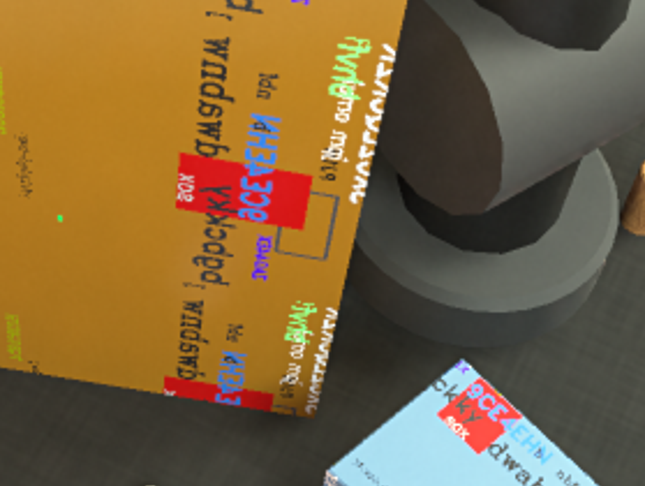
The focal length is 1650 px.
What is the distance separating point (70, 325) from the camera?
0.608 metres

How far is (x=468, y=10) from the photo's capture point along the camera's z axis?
550mm

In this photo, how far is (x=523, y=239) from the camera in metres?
0.651

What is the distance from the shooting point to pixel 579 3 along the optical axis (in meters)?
0.541

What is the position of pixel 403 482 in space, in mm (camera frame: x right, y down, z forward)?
(27, 78, 542)

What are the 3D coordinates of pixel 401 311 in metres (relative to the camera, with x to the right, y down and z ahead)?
(0.031, 0.027, 0.658)

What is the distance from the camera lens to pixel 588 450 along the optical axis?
0.648 metres

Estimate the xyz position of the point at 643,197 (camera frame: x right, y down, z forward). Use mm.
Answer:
(135, -19, 689)

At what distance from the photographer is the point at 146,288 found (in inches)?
22.90

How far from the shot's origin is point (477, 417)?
0.558 meters

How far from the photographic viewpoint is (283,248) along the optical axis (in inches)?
21.69

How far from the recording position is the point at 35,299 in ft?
1.959
